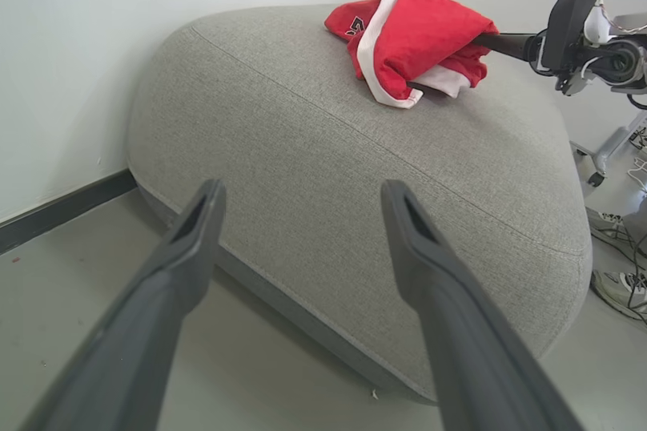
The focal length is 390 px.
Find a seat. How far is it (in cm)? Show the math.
Position in the image: (309, 153)
Edge pixels: (176, 30), (574, 319)
Apparent size = √((574 − 176)² + (319 − 30)²) = 492 px
Actual size ≈ 52.8 cm
Distance = focal length × actual size ÷ apparent size = 390 × 52.8 ÷ 492 = 41.9 cm
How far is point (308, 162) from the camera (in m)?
0.40
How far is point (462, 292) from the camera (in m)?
0.08
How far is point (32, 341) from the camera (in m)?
0.42
